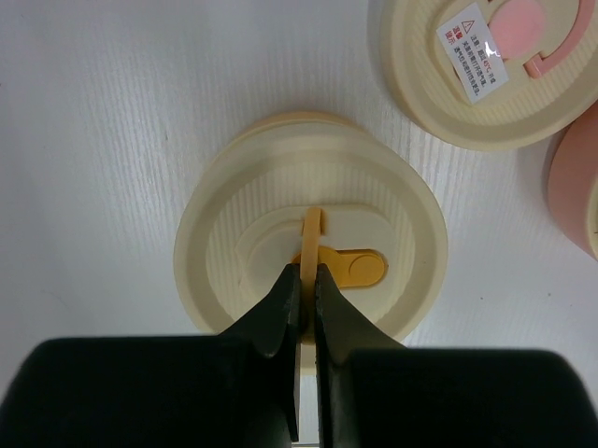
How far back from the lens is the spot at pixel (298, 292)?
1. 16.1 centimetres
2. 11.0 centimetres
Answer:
2
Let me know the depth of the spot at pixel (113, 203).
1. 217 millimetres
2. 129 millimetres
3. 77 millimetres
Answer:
1
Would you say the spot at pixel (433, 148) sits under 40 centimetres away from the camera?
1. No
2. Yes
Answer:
2
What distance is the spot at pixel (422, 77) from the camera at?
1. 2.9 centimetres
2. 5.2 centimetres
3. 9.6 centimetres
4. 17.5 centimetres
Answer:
4
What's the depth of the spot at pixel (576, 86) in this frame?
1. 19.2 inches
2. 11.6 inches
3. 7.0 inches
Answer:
3
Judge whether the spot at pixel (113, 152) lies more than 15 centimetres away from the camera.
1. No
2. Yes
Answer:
2
